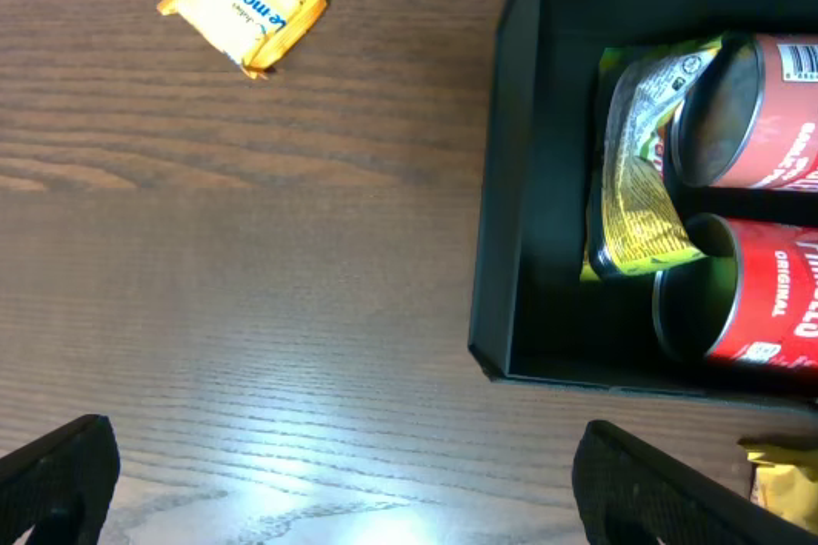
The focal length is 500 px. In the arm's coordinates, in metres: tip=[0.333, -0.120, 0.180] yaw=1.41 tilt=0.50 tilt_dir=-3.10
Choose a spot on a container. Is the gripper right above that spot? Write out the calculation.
Container: at (749, 137)
Where the gripper would land: (376, 338)
Gap right in the image ≈ 0.153 m
Gap up in the image ≈ 0.091 m
Image right, in the arm's axes = (cos(yaw), sin(yaw)) = (cos(1.41), sin(1.41)) = (0.160, 0.987)
Image up, in the arm's axes = (-sin(yaw), cos(yaw)) = (-0.987, 0.160)
Move = gap right × image right + gap up × image up = 0.153 × (0.160, 0.987) + 0.091 × (-0.987, 0.160) = (-0.065, 0.166) m
Goal = tip + move = (0.333, -0.120) + (-0.065, 0.166) = (0.268, 0.046) m
Length of the move = √((-0.065)² + 0.166²) = 0.178 m
Lined up (within 0.02 m)? 0.178 ≥ 0.02, so no
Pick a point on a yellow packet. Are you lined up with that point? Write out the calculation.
Yellow packet: at (251, 22)
Where the gripper would land: (376, 338)
Gap right in the image ≈ -0.067 m
Gap up in the image ≈ 0.171 m
Image right, in the arm's axes = (cos(yaw), sin(yaw)) = (cos(1.41), sin(1.41)) = (0.160, 0.987)
Image up, in the arm's axes = (-sin(yaw), cos(yaw)) = (-0.987, 0.160)
Move = gap right × image right + gap up × image up = -0.067 × (0.160, 0.987) + 0.171 × (-0.987, 0.160) = (-0.179, -0.039) m
Goal = tip + move = (0.333, -0.120) + (-0.179, -0.039) = (0.154, -0.159) m
Length of the move = √((-0.179)² + (-0.039)²) = 0.183 m
Lined up (within 0.02 m)? 0.183 ≥ 0.02, so no
